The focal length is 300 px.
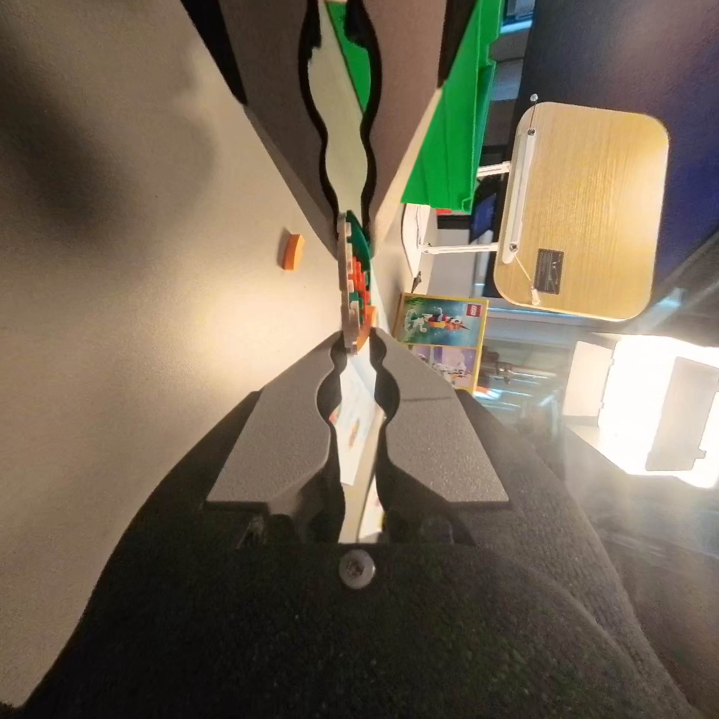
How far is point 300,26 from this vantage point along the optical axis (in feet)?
0.282

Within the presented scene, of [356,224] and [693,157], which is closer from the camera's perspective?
[356,224]

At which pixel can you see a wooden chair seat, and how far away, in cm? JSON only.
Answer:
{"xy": [583, 210], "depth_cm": 47.9}

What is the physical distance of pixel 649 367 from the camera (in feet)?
1.592

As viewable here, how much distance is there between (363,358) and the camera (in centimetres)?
35.8

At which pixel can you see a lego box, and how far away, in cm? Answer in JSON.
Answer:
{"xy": [441, 334], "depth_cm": 48.8}

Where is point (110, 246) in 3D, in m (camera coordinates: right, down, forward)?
(-0.090, -0.041, 0.110)

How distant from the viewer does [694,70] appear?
960 mm

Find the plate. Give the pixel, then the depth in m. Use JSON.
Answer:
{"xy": [347, 288], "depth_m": 0.113}

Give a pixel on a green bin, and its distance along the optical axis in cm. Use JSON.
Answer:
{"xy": [447, 128], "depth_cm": 27.0}

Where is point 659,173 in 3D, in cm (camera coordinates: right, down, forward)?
(47.6, -29.5, 47.9)

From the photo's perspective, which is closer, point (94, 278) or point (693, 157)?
point (94, 278)

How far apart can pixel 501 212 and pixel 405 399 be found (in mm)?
1802

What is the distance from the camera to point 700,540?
2.483m

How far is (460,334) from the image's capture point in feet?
1.577

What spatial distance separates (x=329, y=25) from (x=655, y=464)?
0.648m

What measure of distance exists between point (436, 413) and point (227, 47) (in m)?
0.122

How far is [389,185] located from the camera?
11.3 cm

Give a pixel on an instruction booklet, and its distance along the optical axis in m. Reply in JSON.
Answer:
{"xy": [356, 408], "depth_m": 0.384}

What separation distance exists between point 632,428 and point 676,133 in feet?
4.381

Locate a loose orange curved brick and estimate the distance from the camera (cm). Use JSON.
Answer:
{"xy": [291, 251], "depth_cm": 20.4}

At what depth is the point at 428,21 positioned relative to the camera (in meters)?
0.086

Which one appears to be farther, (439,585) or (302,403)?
(302,403)
